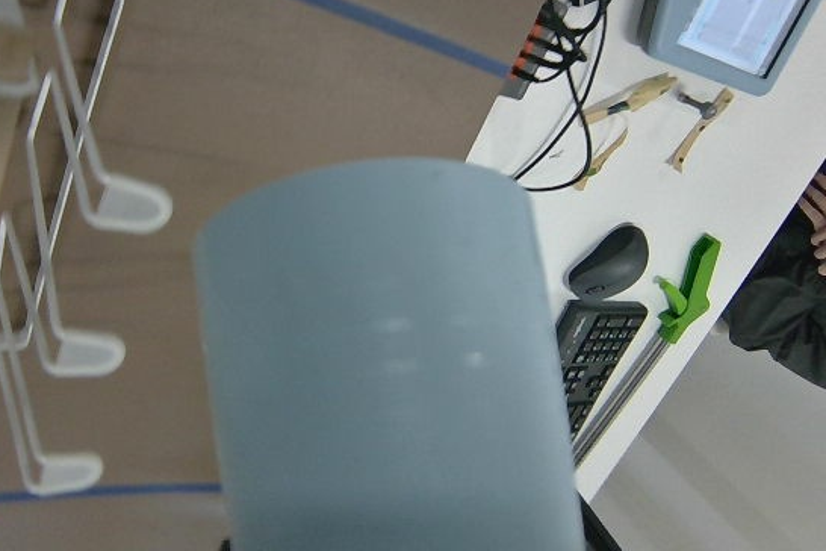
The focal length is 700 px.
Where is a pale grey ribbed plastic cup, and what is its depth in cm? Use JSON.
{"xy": [388, 391], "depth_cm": 11.0}
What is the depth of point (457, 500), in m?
0.109
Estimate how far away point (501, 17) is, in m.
0.468
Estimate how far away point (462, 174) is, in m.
0.126
